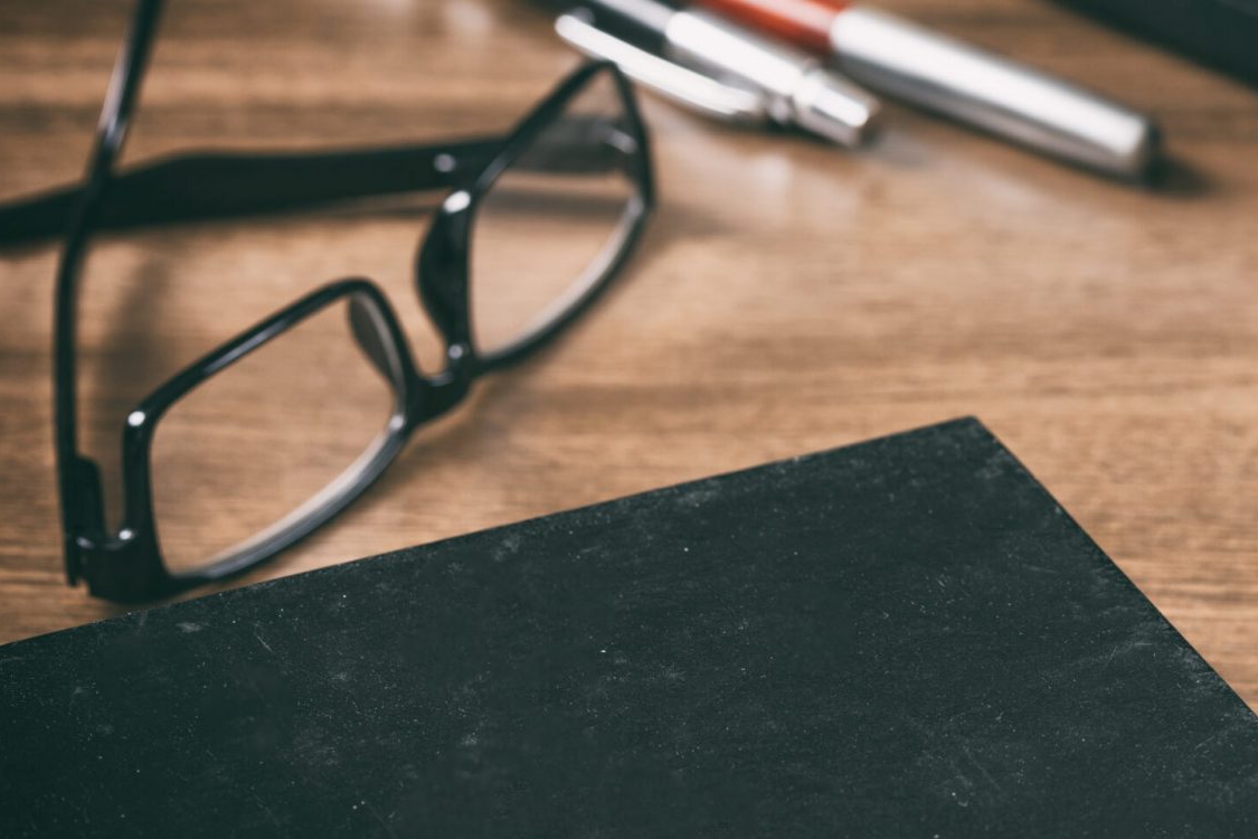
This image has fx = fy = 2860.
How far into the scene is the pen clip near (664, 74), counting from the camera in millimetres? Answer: 458 mm.
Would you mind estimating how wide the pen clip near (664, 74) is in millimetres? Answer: 5 mm.
